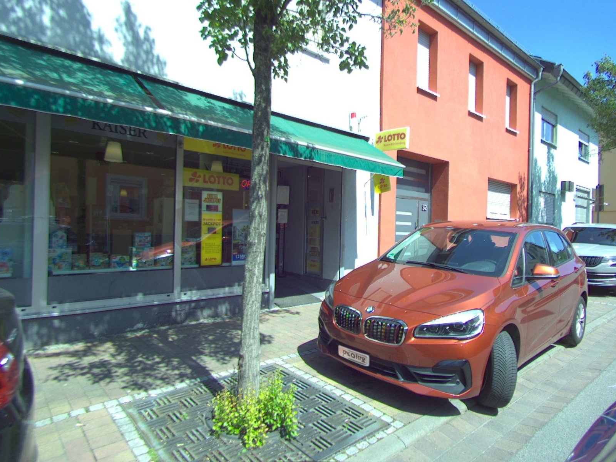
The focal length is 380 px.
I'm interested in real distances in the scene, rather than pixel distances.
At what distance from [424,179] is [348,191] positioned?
145 inches

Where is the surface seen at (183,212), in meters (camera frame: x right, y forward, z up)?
(-2.34, 7.18, 0.34)

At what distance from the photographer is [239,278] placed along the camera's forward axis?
6.10 metres

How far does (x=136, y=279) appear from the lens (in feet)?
16.5

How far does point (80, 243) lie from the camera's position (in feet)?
30.0

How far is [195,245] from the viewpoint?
18.9ft

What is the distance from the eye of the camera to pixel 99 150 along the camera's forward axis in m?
8.48

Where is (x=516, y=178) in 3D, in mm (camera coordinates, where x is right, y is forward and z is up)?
(7100, 13007, 1715)

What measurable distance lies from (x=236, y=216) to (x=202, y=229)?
25.1 inches

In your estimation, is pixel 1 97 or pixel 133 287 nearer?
pixel 1 97

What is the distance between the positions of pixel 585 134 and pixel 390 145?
15.9m

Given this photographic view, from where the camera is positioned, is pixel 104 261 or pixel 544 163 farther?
pixel 544 163

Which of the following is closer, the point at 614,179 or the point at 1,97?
the point at 1,97

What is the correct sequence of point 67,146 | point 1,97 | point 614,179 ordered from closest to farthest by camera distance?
1. point 1,97
2. point 67,146
3. point 614,179

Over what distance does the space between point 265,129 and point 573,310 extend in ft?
15.0

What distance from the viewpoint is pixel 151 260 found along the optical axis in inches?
205

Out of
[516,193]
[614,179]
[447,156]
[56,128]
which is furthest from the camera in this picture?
[614,179]

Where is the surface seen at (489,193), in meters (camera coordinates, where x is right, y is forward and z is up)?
(5.49, 11.59, 1.09)

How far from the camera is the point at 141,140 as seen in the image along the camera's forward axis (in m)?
5.02

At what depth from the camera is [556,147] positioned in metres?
15.7

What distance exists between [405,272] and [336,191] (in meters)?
3.93

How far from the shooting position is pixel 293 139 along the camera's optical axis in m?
5.34

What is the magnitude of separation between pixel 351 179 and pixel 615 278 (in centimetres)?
640
